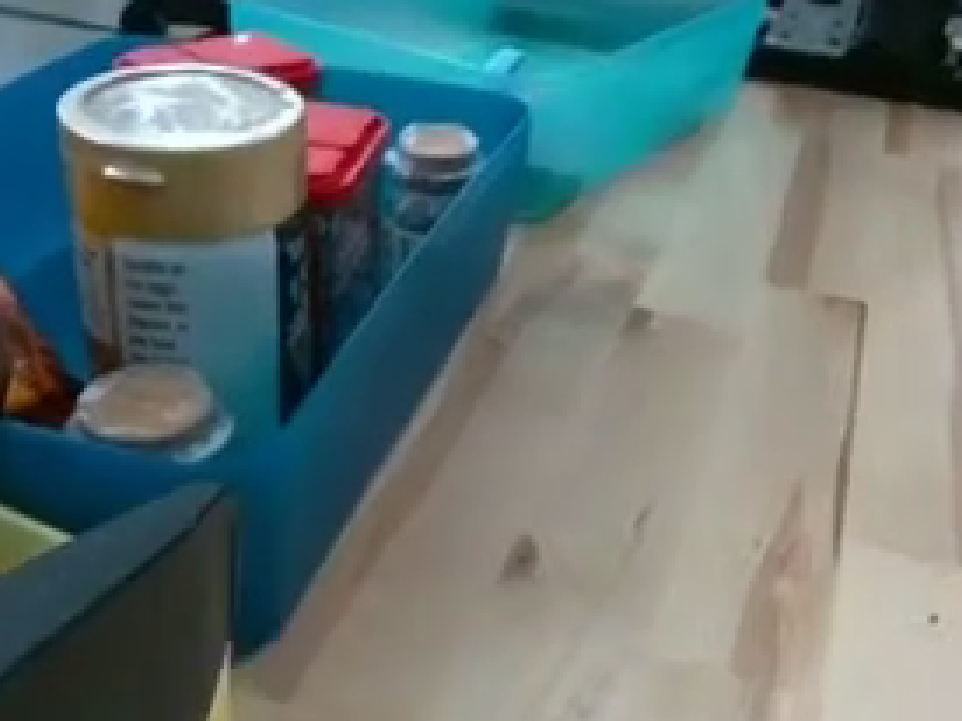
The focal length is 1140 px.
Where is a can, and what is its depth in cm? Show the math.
Location: (176, 131)
Endpoints: (78, 255), (305, 248)
Span in the image = √((305 - 78)² + (255 - 248)²) = 227 px
True span ≈ 5.5 cm
Depth = focal length × true span / span in the image = 1140 × 5.5 / 227 = 27.6 cm
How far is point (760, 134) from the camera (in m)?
0.62
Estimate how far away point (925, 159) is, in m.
0.61
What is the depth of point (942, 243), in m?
0.52
